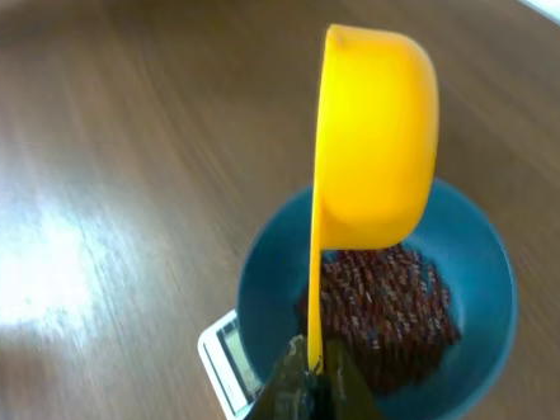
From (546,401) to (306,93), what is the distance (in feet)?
1.230

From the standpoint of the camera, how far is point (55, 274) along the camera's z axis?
45.9cm

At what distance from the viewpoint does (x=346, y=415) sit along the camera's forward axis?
0.193 ft

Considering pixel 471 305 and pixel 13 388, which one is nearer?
pixel 471 305

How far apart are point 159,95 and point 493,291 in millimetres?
464

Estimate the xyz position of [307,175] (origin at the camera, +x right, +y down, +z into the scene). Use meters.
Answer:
(0.030, -0.035, 0.424)

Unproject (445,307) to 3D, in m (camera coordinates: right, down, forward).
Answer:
(0.117, 0.069, 0.282)

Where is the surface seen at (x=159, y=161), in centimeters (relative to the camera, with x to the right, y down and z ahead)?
(-13.8, -5.6, 49.3)

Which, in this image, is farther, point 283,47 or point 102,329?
point 283,47

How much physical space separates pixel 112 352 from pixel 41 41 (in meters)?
0.551

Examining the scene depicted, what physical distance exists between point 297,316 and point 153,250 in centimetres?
19.3

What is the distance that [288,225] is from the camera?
0.301 m

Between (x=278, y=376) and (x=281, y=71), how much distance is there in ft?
1.569

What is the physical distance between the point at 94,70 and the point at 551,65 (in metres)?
0.591

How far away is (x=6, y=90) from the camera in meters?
0.655

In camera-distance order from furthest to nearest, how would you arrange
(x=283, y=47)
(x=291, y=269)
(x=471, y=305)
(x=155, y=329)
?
(x=283, y=47) > (x=155, y=329) > (x=291, y=269) > (x=471, y=305)

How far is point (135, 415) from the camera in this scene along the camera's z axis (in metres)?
0.362

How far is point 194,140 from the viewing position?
1.618 feet

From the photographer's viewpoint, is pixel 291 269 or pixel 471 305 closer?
pixel 471 305

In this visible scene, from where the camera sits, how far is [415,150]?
92mm

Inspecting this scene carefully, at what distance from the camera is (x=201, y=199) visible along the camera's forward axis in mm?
448

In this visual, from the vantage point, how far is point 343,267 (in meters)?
0.320

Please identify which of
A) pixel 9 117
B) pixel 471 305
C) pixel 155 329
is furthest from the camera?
pixel 9 117
